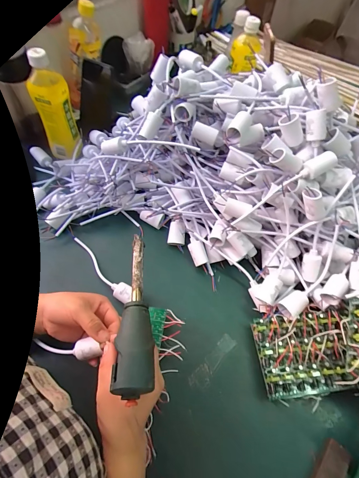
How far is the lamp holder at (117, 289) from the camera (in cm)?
48.5
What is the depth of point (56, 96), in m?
0.523
